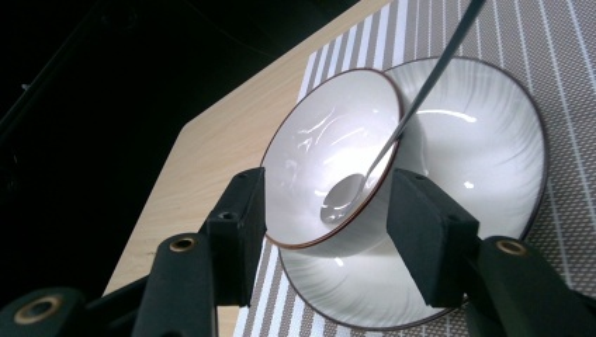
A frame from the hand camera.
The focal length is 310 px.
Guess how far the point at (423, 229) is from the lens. 0.078 m
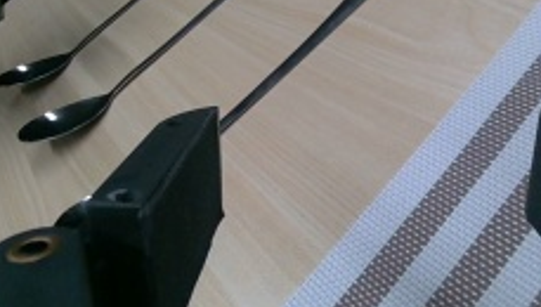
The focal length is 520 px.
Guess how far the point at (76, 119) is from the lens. 0.300 m
